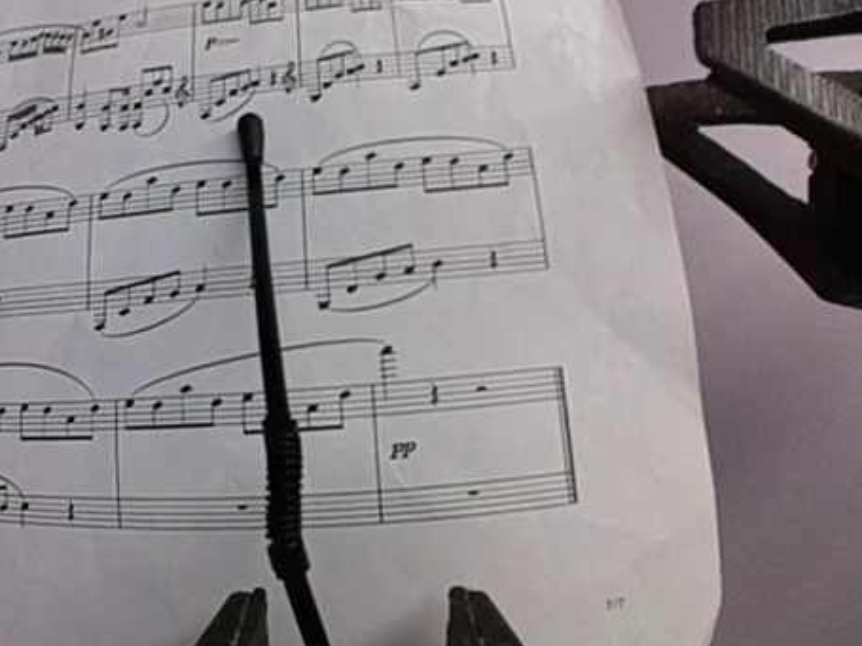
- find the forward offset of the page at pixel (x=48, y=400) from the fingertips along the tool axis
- 4.5 cm.
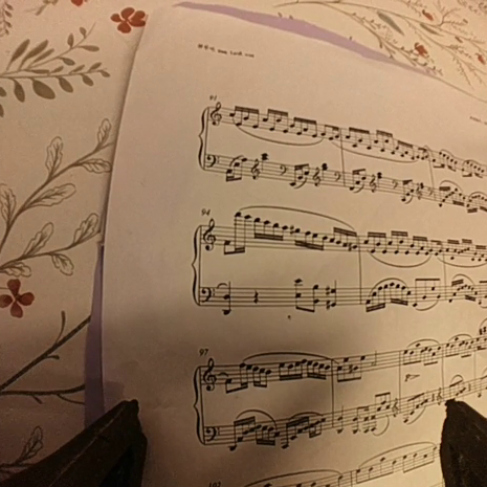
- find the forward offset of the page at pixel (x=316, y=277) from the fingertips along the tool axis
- 4.9 cm.
